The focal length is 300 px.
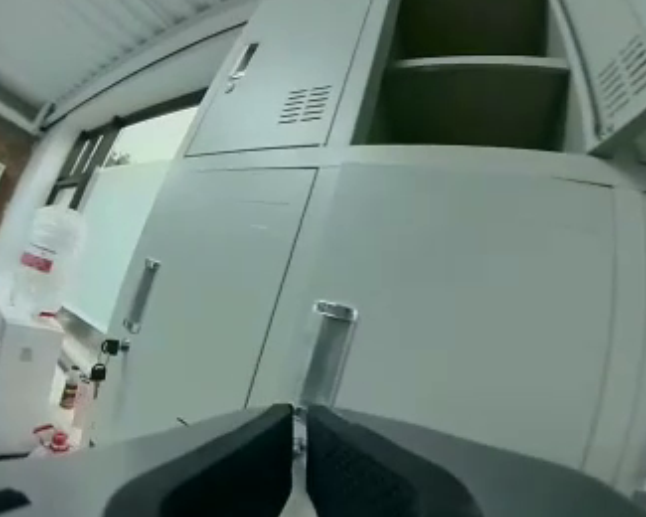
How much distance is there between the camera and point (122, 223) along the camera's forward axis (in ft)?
6.257

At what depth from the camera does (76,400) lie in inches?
44.46

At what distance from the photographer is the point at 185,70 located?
183.6cm

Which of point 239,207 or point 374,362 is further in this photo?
point 239,207

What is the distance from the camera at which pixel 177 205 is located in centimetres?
41.8

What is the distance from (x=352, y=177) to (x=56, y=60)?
3.838m

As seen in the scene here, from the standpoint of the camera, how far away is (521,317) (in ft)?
0.697

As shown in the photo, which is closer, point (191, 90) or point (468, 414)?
point (468, 414)

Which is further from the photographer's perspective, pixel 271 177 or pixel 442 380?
pixel 271 177

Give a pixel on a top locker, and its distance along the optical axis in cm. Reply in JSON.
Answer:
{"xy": [460, 74], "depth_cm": 38.2}

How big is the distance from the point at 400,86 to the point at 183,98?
2339 millimetres

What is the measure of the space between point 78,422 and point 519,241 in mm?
1813

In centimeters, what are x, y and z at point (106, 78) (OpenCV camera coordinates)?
(-198.7, -168.6, 213.9)

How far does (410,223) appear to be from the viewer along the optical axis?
271mm

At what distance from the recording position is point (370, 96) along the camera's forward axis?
1.173ft

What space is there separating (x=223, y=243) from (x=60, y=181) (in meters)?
3.837

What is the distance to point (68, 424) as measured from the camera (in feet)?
3.615

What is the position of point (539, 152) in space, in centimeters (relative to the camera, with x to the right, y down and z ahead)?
(20.2, -9.7, 24.0)
